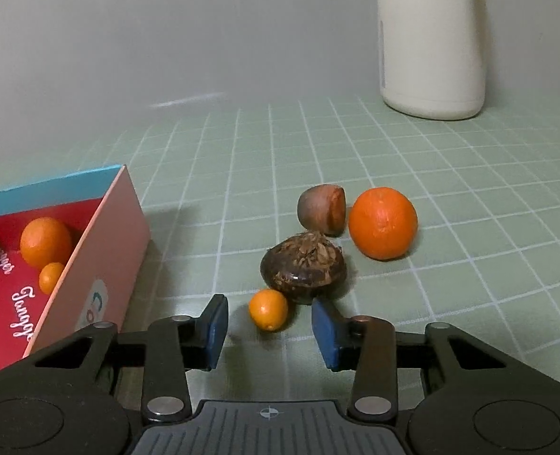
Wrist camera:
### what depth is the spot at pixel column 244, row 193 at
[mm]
I'd say 269 millimetres.

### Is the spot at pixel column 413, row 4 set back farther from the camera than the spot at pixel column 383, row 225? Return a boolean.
True

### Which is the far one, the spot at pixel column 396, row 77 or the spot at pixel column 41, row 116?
the spot at pixel column 41, row 116

